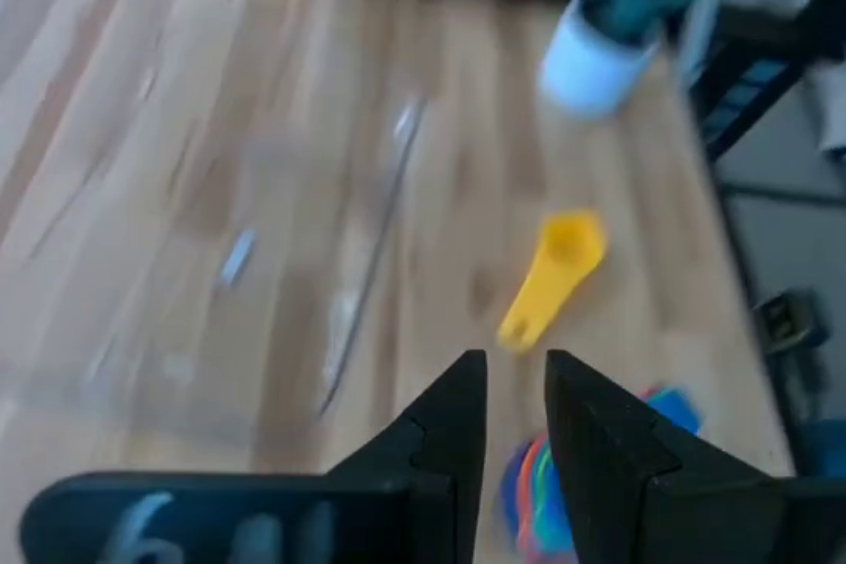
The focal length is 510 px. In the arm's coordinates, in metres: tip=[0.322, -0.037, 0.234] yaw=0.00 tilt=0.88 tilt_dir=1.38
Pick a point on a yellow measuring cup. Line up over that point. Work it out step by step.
Yellow measuring cup: pixel (571, 251)
Where the gripper would land: (406, 505)
Offset right in the image ≈ 0.125 m
Offset up in the image ≈ 0.201 m
Image right, in the arm's axes = (cos(yaw), sin(yaw)) = (cos(0.00), sin(0.00)) = (1.000, 0.000)
Image up, in the arm's axes = (-sin(yaw), cos(yaw)) = (0.000, 1.000)
Move = offset right · image right + offset up · image up = 0.125 · (1.000, 0.000) + 0.201 · (0.000, 1.000) = (0.125, 0.201) m
New position = tip + move = (0.322, -0.037) + (0.125, 0.201) = (0.447, 0.164) m
Distance to move = √(0.125² + 0.201²) = 0.237 m
Lined up already (within 0.02 m)? 0.237 ≥ 0.02, so no
